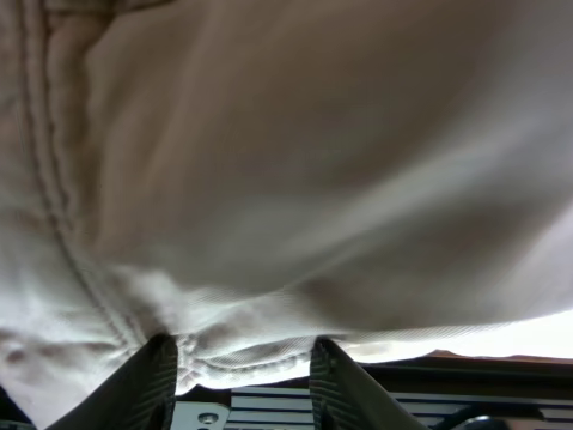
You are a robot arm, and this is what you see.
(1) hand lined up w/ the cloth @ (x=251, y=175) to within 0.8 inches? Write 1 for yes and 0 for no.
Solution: 0
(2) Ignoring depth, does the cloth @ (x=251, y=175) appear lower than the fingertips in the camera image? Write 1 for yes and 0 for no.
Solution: 0.
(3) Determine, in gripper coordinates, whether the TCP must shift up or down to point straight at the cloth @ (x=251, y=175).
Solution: The gripper should go up.
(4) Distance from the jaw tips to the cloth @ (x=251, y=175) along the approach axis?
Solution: 1.5 centimeters ahead.
